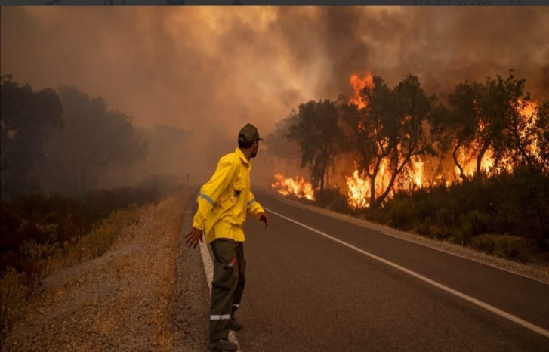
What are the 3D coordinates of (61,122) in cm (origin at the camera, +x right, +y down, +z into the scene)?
(-2213, -553, 4409)

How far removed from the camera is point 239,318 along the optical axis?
17.1 ft

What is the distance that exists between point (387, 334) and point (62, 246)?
11.7m

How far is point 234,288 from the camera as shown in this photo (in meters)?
4.30

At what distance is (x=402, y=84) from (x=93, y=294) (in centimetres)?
2446

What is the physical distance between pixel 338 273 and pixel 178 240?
199 inches

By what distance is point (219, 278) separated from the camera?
164 inches

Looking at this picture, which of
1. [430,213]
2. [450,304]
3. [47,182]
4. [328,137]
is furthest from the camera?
[47,182]

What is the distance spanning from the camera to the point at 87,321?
5051 mm

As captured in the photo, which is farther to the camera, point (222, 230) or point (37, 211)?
point (37, 211)

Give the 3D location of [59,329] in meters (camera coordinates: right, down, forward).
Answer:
(-2.52, 1.80, 4.96)

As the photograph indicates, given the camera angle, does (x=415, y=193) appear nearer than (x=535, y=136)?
No

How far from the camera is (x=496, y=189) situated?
16172 mm

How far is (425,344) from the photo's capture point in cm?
448

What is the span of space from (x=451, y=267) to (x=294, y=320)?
471 centimetres

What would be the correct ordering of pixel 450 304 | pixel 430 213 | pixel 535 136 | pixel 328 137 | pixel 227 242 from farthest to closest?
pixel 328 137, pixel 430 213, pixel 535 136, pixel 450 304, pixel 227 242

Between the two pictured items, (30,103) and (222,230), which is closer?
(222,230)

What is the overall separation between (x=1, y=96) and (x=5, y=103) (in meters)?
0.67

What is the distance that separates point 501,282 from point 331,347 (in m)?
4.60

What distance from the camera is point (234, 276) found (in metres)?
4.29

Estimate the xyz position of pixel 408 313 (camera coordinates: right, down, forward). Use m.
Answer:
(1.74, 1.78, 5.50)

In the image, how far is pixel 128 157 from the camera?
218 ft

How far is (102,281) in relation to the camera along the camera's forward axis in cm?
713
